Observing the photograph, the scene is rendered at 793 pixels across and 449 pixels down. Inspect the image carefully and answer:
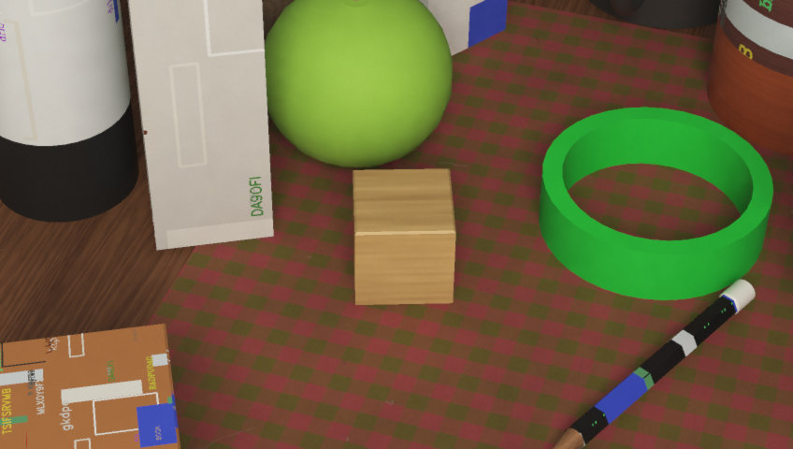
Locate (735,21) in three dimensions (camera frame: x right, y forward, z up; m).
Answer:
(0.142, 0.712, 0.085)

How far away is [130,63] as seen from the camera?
0.773 meters

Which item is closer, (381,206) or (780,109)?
(381,206)

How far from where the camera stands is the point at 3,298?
657 millimetres

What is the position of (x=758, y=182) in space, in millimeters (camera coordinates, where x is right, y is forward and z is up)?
(144, 675, 17)

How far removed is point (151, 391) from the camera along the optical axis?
0.519m

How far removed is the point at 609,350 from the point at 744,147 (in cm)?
11.4

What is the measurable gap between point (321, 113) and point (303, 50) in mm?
26

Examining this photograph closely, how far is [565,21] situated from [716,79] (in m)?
0.091

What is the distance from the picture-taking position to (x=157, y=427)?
50.8cm

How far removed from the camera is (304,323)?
2.123 ft

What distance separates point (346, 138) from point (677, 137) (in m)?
0.141

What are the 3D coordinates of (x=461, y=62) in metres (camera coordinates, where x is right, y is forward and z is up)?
(0.030, 0.775, 0.074)

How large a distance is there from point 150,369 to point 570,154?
0.236 m

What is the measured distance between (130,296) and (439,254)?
4.83 inches

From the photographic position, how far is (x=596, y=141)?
27.77 inches

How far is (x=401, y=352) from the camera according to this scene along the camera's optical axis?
2.087ft

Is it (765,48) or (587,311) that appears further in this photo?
(765,48)

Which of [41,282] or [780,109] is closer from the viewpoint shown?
[41,282]

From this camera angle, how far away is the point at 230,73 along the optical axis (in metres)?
0.626

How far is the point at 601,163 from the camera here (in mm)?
716
